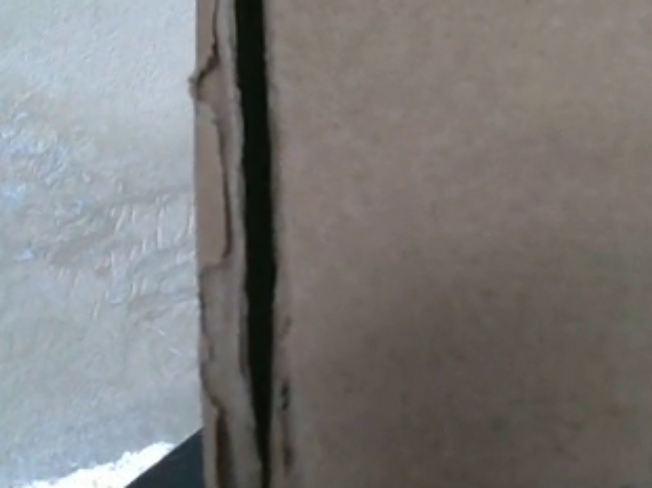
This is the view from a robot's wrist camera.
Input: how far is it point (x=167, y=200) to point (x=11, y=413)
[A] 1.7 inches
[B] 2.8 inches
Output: B
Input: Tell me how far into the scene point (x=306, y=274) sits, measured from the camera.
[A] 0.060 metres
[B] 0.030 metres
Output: A
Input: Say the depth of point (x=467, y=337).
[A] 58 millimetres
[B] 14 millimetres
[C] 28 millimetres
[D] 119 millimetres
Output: A
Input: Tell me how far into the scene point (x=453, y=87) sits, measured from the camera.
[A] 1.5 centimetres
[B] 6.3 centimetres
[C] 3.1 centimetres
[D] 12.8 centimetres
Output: B
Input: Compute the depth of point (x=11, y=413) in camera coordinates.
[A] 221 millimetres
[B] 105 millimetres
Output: A
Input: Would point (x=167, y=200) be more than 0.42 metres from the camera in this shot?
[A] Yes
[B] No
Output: B
